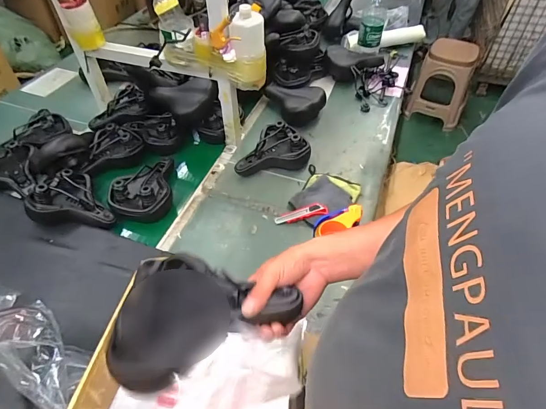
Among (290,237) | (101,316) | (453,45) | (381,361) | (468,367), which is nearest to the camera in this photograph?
(468,367)

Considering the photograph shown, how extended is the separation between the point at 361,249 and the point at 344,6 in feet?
4.78

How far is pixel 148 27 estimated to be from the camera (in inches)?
69.13

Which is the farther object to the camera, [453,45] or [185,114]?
[453,45]

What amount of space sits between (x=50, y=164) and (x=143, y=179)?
0.27 metres

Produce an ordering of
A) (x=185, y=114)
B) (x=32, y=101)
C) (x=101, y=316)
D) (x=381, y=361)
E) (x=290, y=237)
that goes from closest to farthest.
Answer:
1. (x=381, y=361)
2. (x=101, y=316)
3. (x=290, y=237)
4. (x=185, y=114)
5. (x=32, y=101)

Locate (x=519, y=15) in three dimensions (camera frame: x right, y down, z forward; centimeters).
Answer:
(140.3, -107.8, 196.6)

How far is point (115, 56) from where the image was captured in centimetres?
110.1

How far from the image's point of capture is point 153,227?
1022 mm

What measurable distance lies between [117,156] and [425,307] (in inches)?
42.25

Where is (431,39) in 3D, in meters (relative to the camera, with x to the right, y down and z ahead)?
(1.134, -1.182, 2.474)

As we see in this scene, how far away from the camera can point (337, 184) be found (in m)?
1.05

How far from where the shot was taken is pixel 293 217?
99.5 cm

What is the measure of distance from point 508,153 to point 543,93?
2.16 inches

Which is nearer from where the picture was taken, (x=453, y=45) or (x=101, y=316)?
(x=101, y=316)

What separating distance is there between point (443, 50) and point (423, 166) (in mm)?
699

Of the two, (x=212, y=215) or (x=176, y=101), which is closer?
(x=212, y=215)

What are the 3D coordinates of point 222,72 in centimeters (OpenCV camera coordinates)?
(-14.3, -37.0, 97.0)

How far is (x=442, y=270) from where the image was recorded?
25.2cm

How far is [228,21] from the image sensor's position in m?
0.84

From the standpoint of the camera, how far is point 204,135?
1.20 metres

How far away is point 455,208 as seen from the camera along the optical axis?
0.26 metres

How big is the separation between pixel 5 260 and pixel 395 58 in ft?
5.08
